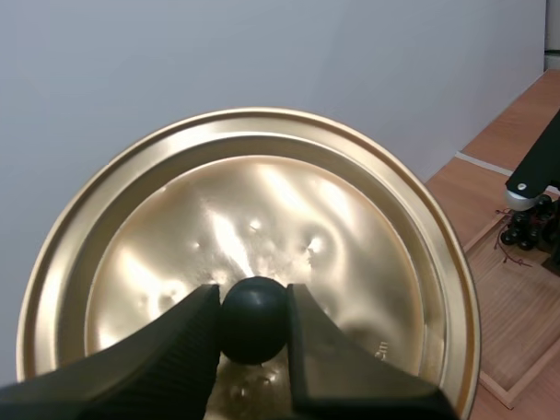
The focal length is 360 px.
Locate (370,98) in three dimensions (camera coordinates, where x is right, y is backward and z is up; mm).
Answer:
(125, -487, 154)

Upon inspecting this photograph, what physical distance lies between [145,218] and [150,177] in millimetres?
18

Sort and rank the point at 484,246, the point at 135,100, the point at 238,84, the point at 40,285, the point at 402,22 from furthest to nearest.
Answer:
the point at 484,246, the point at 402,22, the point at 238,84, the point at 135,100, the point at 40,285

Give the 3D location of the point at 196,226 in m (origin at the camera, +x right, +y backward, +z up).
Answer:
(-0.035, -0.151, -0.007)

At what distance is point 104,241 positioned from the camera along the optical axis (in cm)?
15.0

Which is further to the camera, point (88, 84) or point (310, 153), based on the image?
point (88, 84)

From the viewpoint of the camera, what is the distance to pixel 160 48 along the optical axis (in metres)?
0.34

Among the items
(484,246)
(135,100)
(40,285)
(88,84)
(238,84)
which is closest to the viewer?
(40,285)

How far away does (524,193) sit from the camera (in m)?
0.33

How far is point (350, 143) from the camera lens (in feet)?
0.48

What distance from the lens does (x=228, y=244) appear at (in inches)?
5.83

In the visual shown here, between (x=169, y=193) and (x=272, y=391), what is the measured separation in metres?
0.09

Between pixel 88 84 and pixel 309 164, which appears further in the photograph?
pixel 88 84

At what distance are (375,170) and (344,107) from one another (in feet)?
1.15

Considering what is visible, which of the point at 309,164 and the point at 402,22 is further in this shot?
the point at 402,22

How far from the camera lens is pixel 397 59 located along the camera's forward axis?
481 millimetres

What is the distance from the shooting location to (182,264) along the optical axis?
148 millimetres

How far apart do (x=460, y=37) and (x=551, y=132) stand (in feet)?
0.90

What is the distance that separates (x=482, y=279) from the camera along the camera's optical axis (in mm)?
472

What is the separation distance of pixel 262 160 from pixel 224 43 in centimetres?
25.8

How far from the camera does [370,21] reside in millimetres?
434

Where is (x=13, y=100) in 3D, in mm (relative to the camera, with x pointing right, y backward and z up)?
(-220, -300, 90)

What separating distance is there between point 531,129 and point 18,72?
71.8 cm
